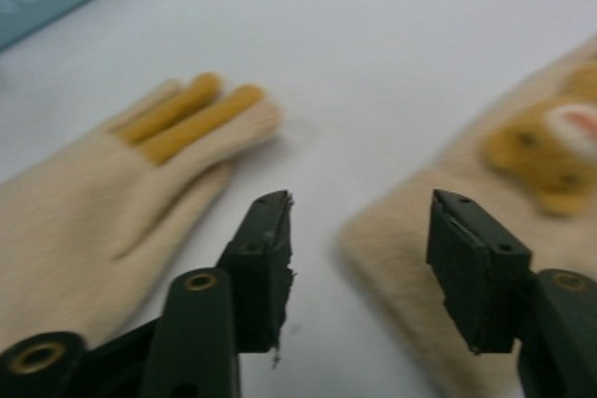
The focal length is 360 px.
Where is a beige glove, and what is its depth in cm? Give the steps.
Position in the image: (87, 221)
Opposite edges: (70, 146), (154, 281)
Size in the image = sqrt((154 - 70)^2 + (281 - 146)^2) = 159 px
Physical size ≈ 6.6 cm
Depth = focal length * physical size / size in the image = 360 * 6.6 / 159 = 14.9 cm
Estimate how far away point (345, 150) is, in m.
0.17
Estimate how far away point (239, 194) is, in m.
0.16
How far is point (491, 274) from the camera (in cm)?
6.8
